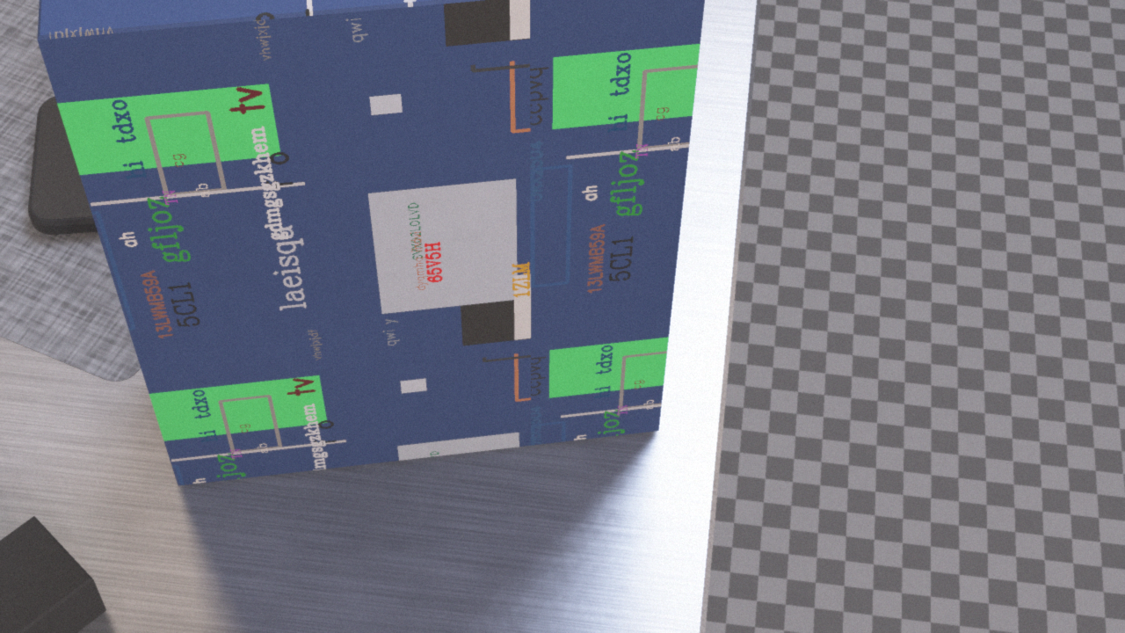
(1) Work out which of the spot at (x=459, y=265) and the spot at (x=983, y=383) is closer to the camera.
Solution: The spot at (x=459, y=265)
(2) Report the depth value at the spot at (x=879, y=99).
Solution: Approximately 5.2 feet
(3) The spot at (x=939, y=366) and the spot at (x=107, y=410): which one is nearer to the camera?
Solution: The spot at (x=107, y=410)
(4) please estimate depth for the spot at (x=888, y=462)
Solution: Approximately 4.5 feet
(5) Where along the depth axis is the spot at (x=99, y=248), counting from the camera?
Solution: Approximately 2.2 feet
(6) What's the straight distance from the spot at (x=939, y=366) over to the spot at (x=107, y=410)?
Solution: Approximately 3.0 feet
